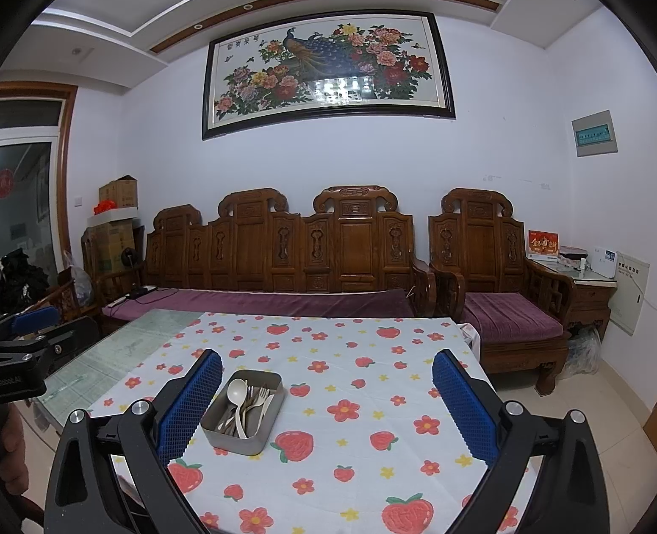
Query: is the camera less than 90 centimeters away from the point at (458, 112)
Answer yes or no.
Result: no
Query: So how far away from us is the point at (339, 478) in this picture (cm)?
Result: 32.8 centimeters from the camera.
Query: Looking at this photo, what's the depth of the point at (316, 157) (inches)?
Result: That's 62.8 inches.
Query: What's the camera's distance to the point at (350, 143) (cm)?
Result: Its depth is about 153.9 centimeters.
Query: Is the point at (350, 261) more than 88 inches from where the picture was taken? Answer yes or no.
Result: no
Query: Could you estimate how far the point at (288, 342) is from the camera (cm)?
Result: 80.1 centimeters, roughly.
